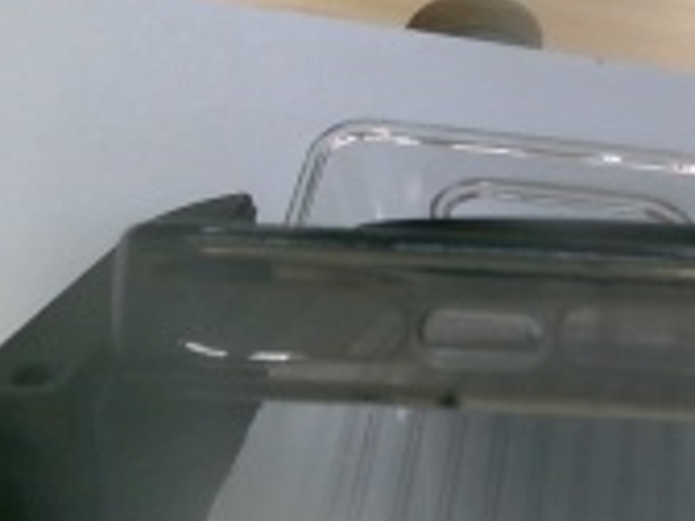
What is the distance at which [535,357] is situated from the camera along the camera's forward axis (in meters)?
0.071

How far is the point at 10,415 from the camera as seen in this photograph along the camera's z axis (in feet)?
0.242

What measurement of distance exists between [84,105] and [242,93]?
0.046 metres

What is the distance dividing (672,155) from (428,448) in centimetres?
11.2

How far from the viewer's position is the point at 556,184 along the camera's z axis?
0.250 m

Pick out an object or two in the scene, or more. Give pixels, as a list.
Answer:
- clear phone case (680, 349)
- clear tray (577, 514)

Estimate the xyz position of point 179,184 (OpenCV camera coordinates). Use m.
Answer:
(-0.046, -0.022, 0.268)

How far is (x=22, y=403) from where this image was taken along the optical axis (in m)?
0.073

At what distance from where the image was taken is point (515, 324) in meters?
0.072

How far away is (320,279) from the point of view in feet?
0.253

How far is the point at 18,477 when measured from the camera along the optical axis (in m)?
0.076

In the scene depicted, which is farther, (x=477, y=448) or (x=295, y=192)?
(x=295, y=192)

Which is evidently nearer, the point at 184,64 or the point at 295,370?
the point at 295,370

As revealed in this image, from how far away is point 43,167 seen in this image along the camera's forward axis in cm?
27.8

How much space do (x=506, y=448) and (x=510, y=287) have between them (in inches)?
5.80

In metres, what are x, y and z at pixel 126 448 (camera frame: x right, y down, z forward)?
(-0.017, 0.015, 0.078)

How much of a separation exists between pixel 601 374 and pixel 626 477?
0.480 feet

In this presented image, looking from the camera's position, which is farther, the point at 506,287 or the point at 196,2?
the point at 196,2
